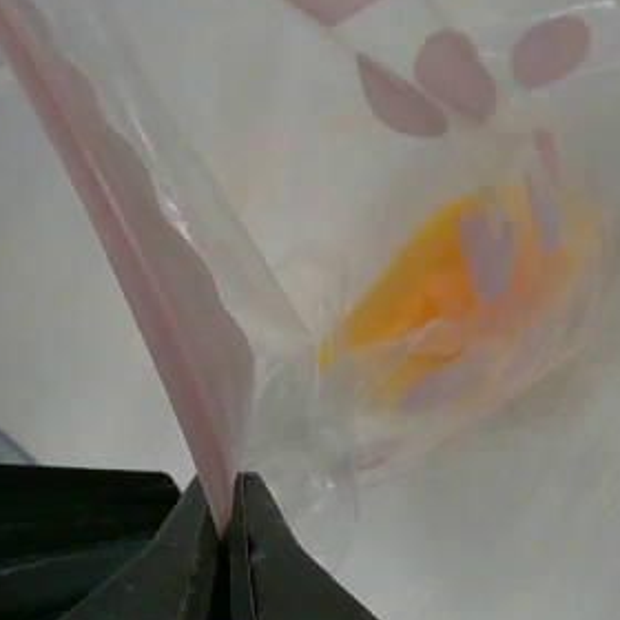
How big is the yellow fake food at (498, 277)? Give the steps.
Actual size ≈ 11.1 cm
Opposite edges: (394, 407), (565, 195)
Size in the image = √((565 - 394)² + (407 - 195)²) = 272 px
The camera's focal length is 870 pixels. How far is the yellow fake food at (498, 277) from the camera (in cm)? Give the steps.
Distance = focal length × actual size / size in the image = 870 × 11.1 / 272 = 35.5 cm
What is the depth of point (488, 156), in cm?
35.8
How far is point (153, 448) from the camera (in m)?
0.456
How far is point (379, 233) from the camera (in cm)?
36.9
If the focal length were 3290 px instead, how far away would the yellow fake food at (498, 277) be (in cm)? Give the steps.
Distance = focal length × actual size / size in the image = 3290 × 11.1 / 272 = 134.3 cm
